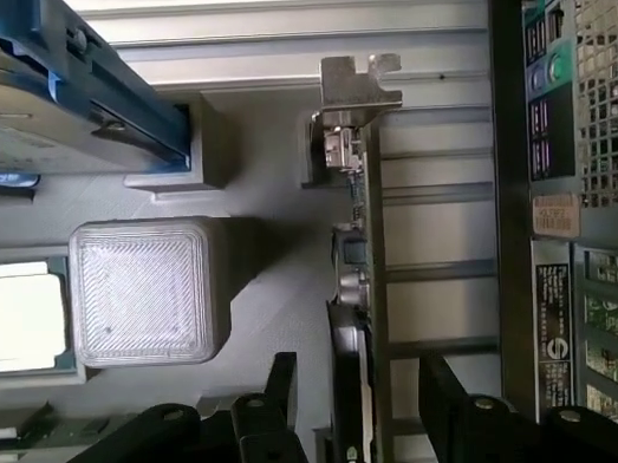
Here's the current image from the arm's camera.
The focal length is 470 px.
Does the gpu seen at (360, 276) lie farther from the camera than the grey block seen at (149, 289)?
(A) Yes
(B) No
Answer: A
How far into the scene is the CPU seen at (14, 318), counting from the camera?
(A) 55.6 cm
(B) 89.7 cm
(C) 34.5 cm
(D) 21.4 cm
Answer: D
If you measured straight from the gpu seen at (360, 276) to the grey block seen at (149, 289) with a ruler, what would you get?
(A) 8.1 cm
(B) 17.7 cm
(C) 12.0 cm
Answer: A
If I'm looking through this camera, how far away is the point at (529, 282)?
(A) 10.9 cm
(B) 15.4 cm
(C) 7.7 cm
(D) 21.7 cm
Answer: D
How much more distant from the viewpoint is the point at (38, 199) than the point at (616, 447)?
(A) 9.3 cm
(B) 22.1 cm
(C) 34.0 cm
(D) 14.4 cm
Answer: D
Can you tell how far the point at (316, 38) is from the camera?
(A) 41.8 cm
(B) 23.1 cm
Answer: B
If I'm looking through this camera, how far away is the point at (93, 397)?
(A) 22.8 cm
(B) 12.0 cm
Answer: A
